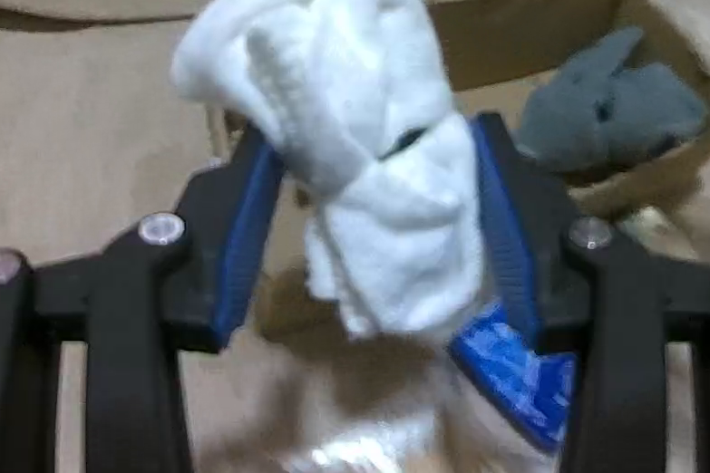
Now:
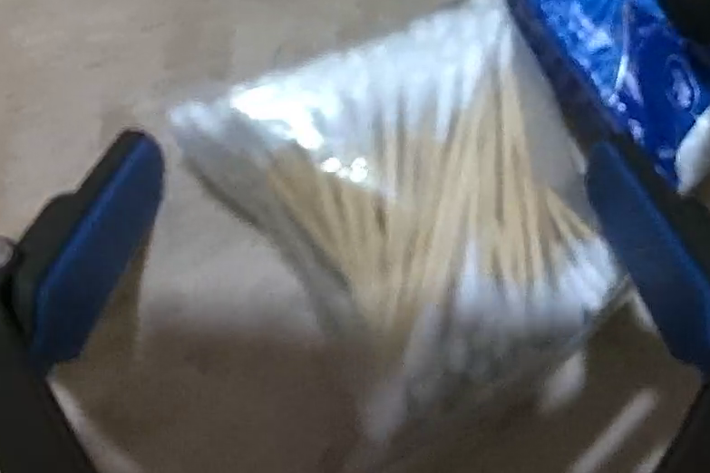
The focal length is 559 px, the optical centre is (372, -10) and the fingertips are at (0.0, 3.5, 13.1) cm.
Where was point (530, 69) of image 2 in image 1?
[482, 410]
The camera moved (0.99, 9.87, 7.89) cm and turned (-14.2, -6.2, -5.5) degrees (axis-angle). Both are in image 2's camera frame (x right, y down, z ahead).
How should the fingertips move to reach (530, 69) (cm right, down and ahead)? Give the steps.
In image 1: (482, 410)
Lens distortion: too large to triangulate
Estimated depth: about 12.5 cm
Right of the camera = (x - centre x) * depth / focal length = (530 - 372) * 12.5 / 559 = 3.5 cm
Down from the camera = (y - centre y) * depth / focal length = (69 - (-10)) * 12.5 / 559 = 1.8 cm
Offset = (right, down, depth) - fingertips = (3.5, 1.8, 12.5) - (0.0, 3.5, 13.1) = (3.5, -1.7, -0.6) cm
Would the fingertips close on that exact spot? maybe
